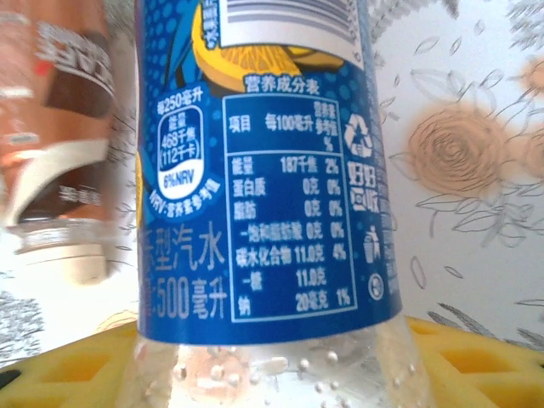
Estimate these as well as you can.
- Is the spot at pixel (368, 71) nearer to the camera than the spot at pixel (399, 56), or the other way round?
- The spot at pixel (368, 71)
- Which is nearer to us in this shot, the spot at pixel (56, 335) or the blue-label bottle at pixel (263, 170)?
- The blue-label bottle at pixel (263, 170)
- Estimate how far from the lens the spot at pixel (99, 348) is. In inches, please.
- About 2.8 in
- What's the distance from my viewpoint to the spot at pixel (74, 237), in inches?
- About 5.3 in
